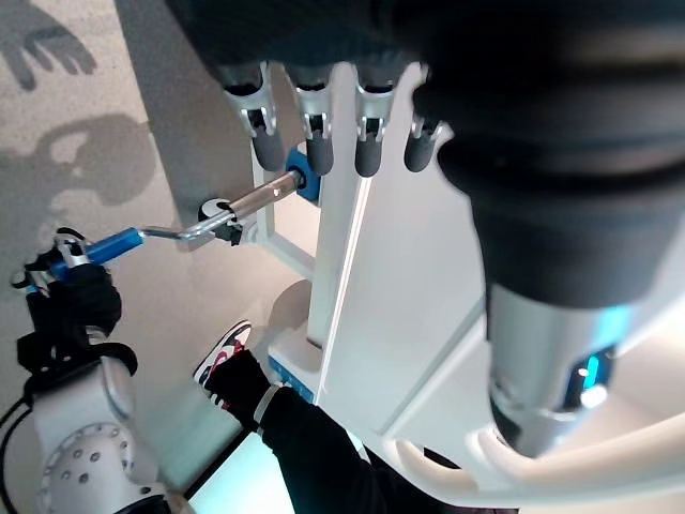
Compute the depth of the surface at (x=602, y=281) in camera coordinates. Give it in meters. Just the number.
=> 0.058
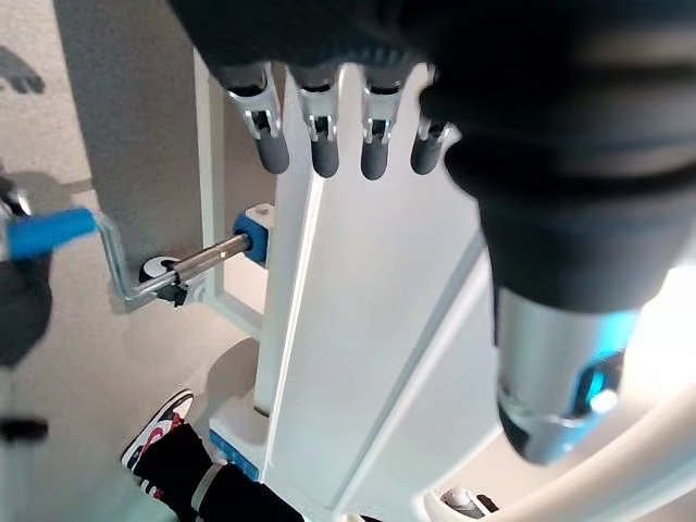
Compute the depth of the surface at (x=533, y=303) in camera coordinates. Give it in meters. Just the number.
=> 0.066
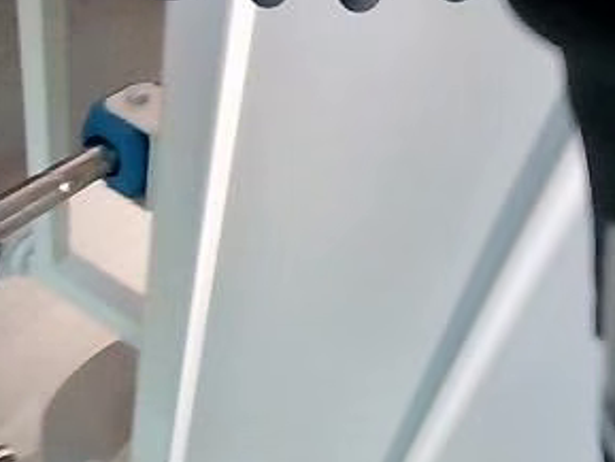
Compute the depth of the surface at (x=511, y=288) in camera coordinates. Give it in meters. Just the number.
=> 0.227
